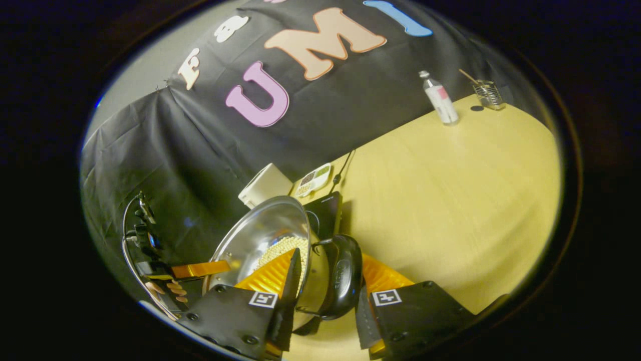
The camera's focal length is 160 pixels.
**Question:** how far is pixel (x=364, y=225) from pixel (x=226, y=262) in real life
**Answer:** I get 288 millimetres.

**Question:** How far is pixel (x=283, y=84) from me, looking through this camera?
**Answer:** 490 millimetres, roughly.

**Question:** Pixel (x=378, y=249) nearer to the lens than pixel (x=279, y=274)?
**Answer:** No

**Question:** So how far away from us is pixel (x=386, y=95) in this picture?
**Answer:** Depth: 459 millimetres.

**Question:** the depth at pixel (x=364, y=225)?
**Answer:** Pixel (x=364, y=225) sits about 310 millimetres away.

